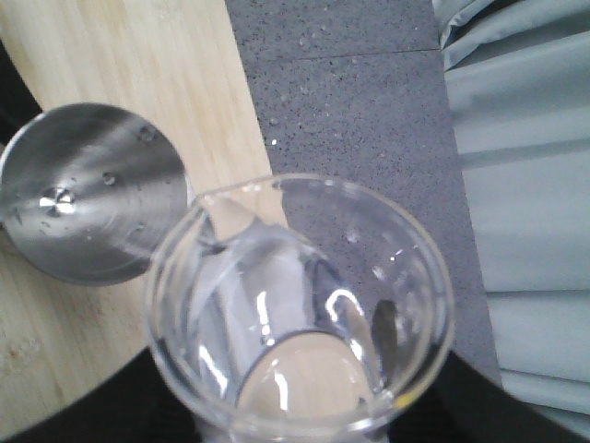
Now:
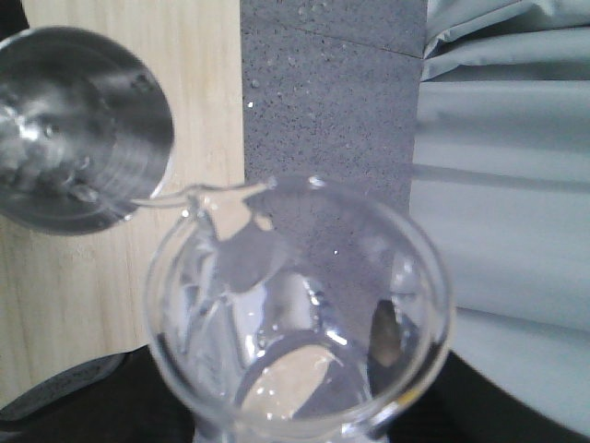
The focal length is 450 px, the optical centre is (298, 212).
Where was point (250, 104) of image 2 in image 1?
[273, 142]
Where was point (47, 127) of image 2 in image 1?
moved
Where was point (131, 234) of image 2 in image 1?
hidden
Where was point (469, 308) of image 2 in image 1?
[561, 290]
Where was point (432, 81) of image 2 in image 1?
[456, 68]
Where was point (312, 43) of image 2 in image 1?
[321, 68]
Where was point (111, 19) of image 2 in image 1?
[124, 102]
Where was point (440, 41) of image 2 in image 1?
[453, 27]
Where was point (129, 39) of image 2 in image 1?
[145, 114]
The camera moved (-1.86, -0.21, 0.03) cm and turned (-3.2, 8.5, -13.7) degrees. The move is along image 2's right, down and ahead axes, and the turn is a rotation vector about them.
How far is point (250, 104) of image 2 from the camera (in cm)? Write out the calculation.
Same point in image 1: (273, 142)
Lens distortion: small
Corrected for the turn = (273, 142) rotated by (3.2, -8.5, 13.7) degrees = (226, 103)
Parallax in x = 226 - 250 = -24 px
Pixels from centre = 226 - 298 = -72 px
Depth = (focal length * move right - pixels from centre * move ahead) / parallax = (450 * (-1.86) - (-72) * 0.03) / (-24) = (-837 - (-2.16)) / (-24) = -834.84 / (-24) = 34.8 cm
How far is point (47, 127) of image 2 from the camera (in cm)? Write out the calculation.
Same point in image 1: it moved, so can't triangulate
Depth ~ 10.5 cm
